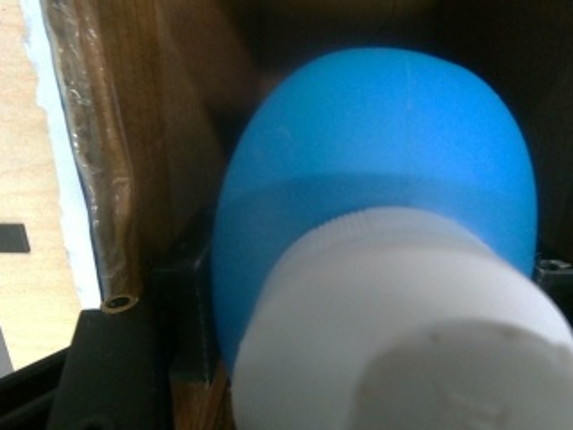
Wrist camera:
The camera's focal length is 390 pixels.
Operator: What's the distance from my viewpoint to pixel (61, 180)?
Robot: 24.5 cm
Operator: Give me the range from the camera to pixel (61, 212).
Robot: 26.5 cm
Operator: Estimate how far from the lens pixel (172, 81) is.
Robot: 8.9 cm
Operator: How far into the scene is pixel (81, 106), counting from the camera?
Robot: 5.6 cm
